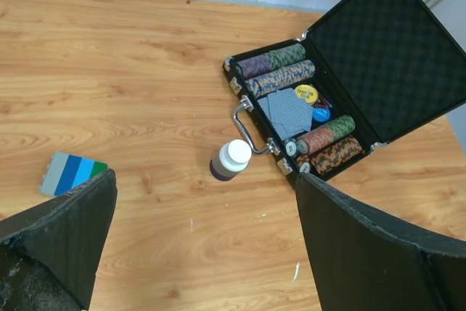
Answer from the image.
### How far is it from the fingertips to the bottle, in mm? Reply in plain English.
approx 343 mm

